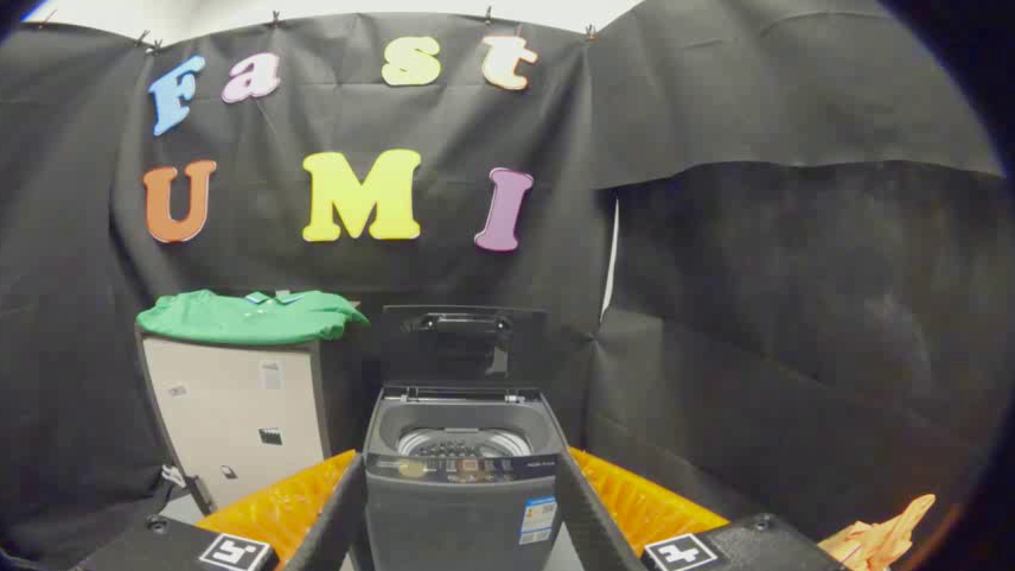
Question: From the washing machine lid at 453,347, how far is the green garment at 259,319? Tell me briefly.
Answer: Around 41.5 centimeters.

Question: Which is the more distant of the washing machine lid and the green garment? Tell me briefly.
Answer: the washing machine lid

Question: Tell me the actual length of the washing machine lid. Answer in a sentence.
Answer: It's 34.5 centimeters long.

